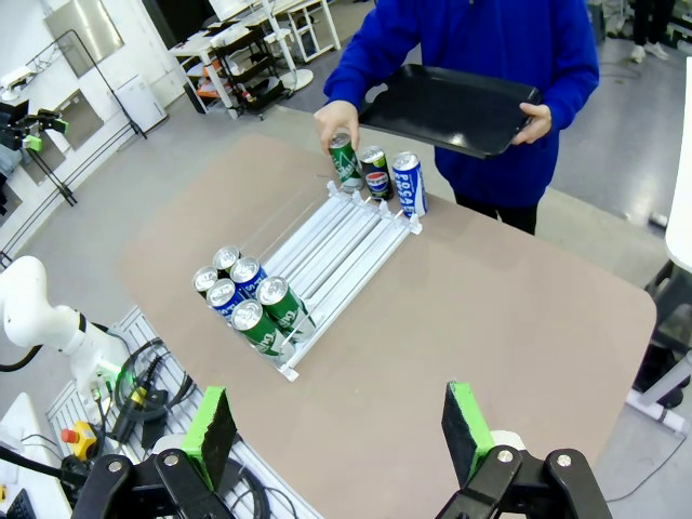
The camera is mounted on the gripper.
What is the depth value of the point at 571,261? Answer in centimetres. Approximately 62.1 centimetres
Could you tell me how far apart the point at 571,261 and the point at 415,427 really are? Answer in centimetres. Approximately 39.5 centimetres
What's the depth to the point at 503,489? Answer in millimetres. Approximately 76 millimetres
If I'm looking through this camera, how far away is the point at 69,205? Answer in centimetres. Approximately 327.2 centimetres
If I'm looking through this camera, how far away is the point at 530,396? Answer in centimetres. Approximately 51.7 centimetres
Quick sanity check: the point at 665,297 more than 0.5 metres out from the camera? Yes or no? Yes
